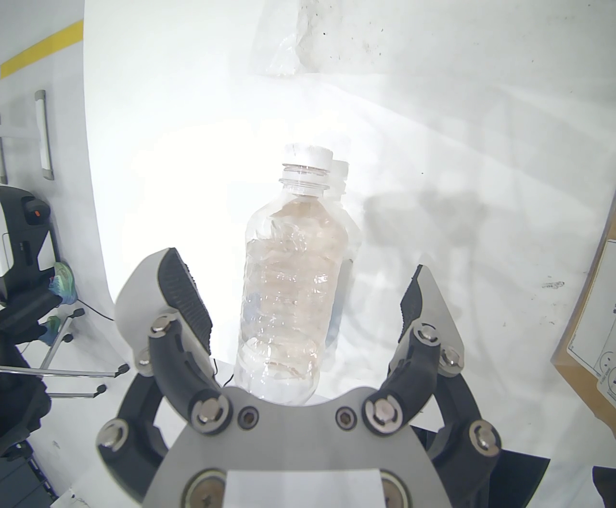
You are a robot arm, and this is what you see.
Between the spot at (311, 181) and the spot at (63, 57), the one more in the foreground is the spot at (311, 181).
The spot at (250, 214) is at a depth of 196 mm.
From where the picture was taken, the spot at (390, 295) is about 176 mm away.
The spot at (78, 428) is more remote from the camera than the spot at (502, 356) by 1697 mm.
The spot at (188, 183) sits 207 mm from the camera.
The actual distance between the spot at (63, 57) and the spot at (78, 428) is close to 2799 mm.
